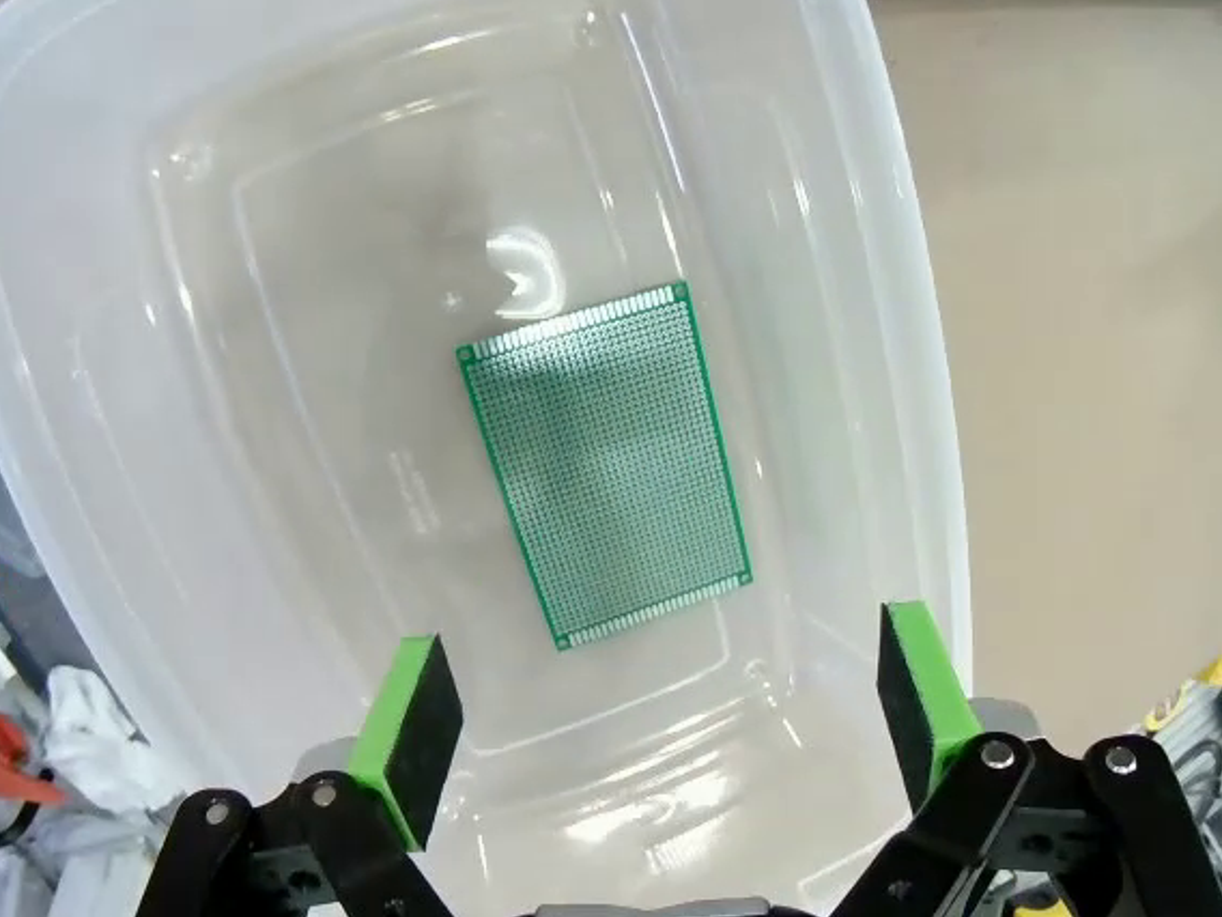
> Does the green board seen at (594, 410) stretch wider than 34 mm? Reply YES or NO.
YES
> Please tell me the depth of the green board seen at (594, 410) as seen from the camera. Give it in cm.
26.5 cm
